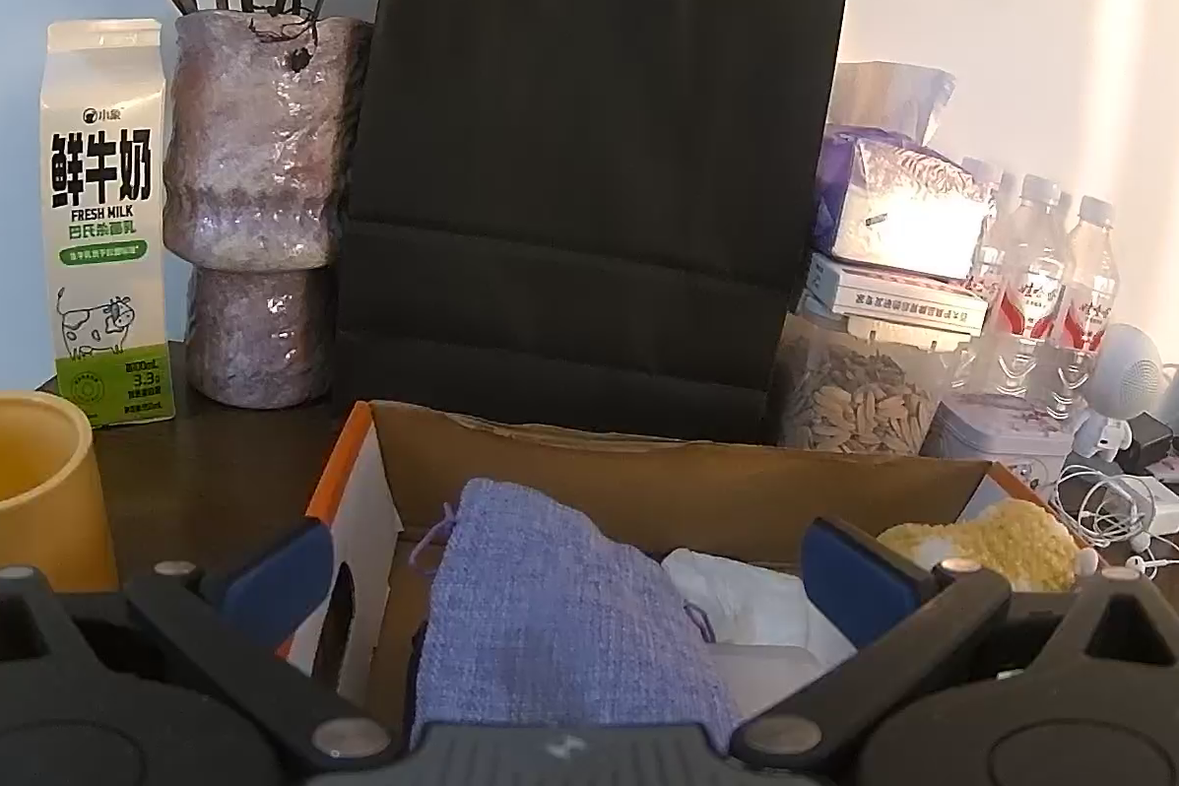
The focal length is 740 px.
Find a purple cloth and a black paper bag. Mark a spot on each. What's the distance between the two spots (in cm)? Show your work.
Purple cloth: pixel (555, 624), depth ≈ 20.7 cm
Black paper bag: pixel (593, 109), depth ≈ 38.0 cm
Offset in the image plane ≈ 20.9 cm
Depth offset = 38.0 − 20.7 = 17.3 cm
Total distance = √(offset in the image plane² + depth offset²) = √(20.9² + 17.3²) = 27.1 cm
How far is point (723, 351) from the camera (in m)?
0.42
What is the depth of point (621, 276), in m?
0.41
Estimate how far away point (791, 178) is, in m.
0.38
